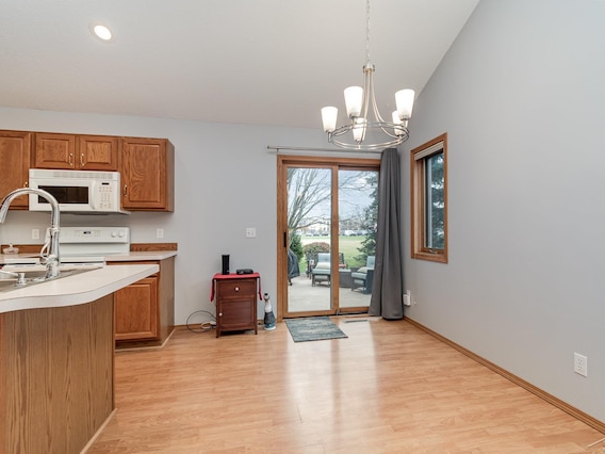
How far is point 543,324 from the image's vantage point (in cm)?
213

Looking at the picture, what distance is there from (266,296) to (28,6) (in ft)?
10.9

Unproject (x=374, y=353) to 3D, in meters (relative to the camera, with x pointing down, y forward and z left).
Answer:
(1.18, 2.89, -0.67)

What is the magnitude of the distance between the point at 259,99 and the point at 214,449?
3240 mm

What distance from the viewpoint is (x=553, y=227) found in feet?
6.73

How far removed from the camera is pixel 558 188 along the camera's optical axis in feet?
6.60

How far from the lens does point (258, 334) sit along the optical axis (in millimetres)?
3496

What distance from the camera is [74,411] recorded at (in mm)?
1572

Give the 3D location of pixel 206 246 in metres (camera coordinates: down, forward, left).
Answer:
(0.24, 3.76, 1.15)

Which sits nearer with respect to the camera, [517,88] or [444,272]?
[517,88]

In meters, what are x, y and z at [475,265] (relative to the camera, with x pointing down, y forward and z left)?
(0.35, 2.79, -1.58)

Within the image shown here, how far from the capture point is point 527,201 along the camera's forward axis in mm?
2246

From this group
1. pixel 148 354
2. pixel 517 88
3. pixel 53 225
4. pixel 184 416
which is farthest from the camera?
pixel 148 354

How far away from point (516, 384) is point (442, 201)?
185 cm

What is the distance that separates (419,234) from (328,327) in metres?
1.58

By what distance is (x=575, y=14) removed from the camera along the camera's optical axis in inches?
74.8

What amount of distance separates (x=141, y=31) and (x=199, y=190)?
1.63 metres

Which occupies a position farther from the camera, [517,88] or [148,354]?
[148,354]

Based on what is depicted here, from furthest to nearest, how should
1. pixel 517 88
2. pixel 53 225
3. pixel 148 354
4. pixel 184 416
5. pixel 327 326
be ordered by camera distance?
1. pixel 327 326
2. pixel 148 354
3. pixel 517 88
4. pixel 184 416
5. pixel 53 225

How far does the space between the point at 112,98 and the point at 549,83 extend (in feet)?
13.0

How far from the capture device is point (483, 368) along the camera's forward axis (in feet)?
8.50

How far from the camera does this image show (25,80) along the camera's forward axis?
3092 millimetres

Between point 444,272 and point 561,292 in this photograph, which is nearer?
point 561,292
